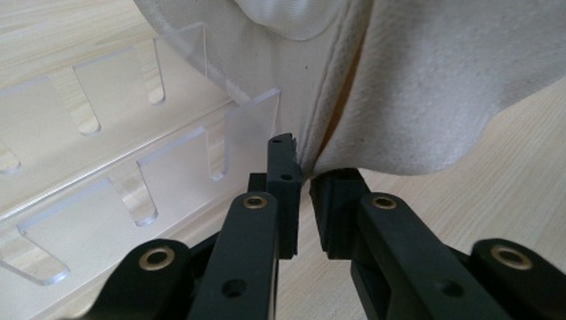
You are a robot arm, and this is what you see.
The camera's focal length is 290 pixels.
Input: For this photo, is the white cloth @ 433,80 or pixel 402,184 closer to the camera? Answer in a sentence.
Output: Between the white cloth @ 433,80 and pixel 402,184, the one that comes first in depth is the white cloth @ 433,80.
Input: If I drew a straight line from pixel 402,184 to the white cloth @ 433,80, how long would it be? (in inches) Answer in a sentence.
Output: The white cloth @ 433,80 lies at a distance from pixel 402,184 of about 5.1 in.
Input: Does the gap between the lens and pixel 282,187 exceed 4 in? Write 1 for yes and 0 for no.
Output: 0
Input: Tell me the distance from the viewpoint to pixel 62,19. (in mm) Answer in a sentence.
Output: The range from the camera to pixel 62,19 is 253 mm.
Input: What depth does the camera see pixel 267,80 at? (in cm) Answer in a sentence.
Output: The camera sees pixel 267,80 at a depth of 13.6 cm.
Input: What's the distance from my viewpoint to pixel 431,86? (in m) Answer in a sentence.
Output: The camera is separated from pixel 431,86 by 0.074 m.
